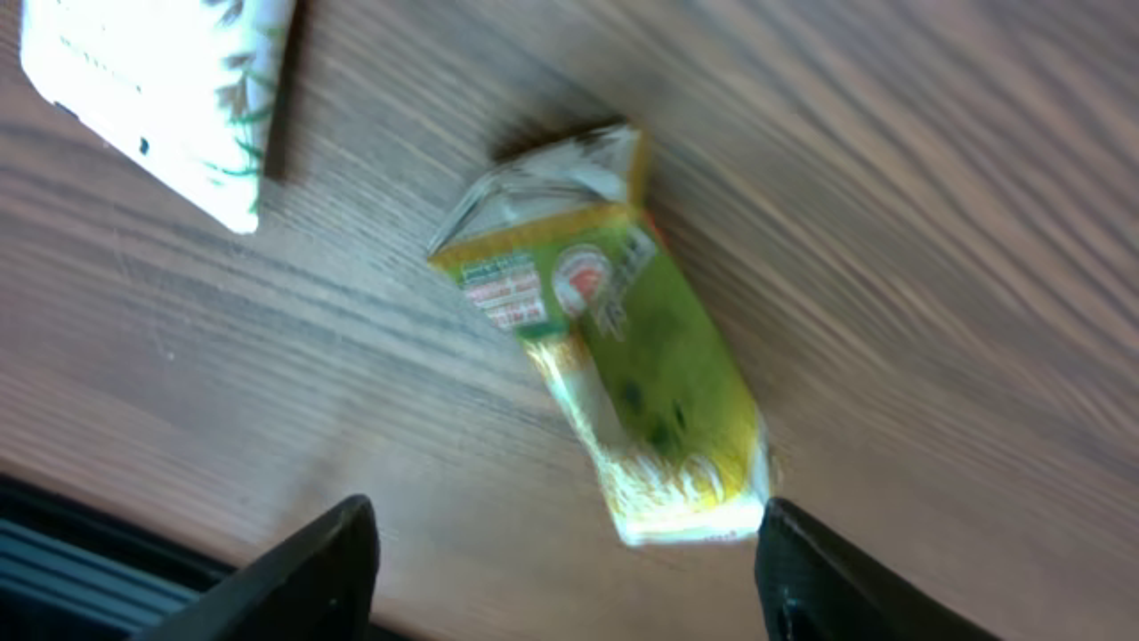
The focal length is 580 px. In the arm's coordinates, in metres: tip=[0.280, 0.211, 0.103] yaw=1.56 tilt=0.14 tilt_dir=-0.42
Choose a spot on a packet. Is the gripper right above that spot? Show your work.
Packet: at (547, 246)
Where the gripper would land: (577, 349)
Gap right in the picture ≈ -0.007 m
Gap up in the picture ≈ 0.024 m
Picture right, in the arm's axes = (cos(yaw), sin(yaw)) = (cos(1.56), sin(1.56)) = (0.011, 1.000)
Picture up, in the arm's axes = (-sin(yaw), cos(yaw)) = (-1.000, 0.011)
Move = gap right × picture right + gap up × picture up = -0.007 × (0.011, 1.000) + 0.024 × (-1.000, 0.011) = (-0.024, -0.007) m
Goal = tip + move = (0.280, 0.211) + (-0.024, -0.007) = (0.256, 0.204) m
Distance to move = √((-0.024)² + (-0.007)²) = 0.025 m
Lined up (within 0.02 m)? 0.025 ≥ 0.02, so no
